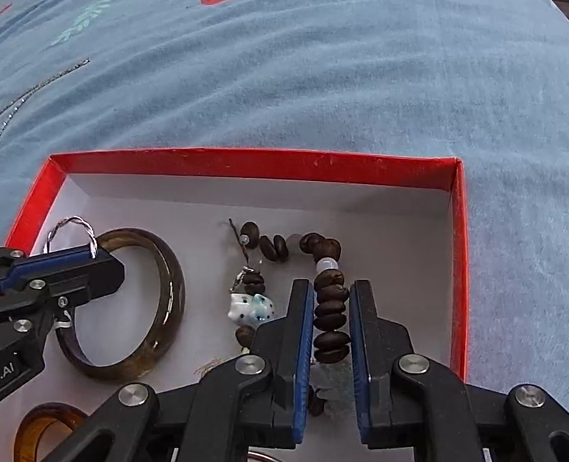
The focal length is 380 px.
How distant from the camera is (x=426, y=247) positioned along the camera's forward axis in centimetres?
13.3

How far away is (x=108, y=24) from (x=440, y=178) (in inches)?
15.04

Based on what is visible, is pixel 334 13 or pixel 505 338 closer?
pixel 505 338

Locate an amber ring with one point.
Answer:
(43, 438)

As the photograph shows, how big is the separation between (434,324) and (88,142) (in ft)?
0.763

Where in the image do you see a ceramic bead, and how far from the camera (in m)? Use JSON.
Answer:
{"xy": [251, 308], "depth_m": 0.139}

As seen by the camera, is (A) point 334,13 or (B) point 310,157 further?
(A) point 334,13

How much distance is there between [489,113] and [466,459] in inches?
6.90

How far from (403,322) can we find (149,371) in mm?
103

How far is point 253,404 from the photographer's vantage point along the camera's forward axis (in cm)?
7.3

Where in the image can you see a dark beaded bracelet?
(332,319)

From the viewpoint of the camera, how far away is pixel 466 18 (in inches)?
8.56

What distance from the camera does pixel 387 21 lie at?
224mm

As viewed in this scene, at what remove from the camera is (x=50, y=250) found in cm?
18.1

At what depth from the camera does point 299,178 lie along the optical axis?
142 millimetres

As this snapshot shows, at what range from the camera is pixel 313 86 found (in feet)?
0.661

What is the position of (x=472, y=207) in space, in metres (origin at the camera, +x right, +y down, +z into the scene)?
(0.078, -0.009, 0.145)

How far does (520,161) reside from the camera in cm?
15.1

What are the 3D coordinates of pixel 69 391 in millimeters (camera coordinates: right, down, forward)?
(-102, 76, 145)

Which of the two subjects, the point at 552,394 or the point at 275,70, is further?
the point at 275,70
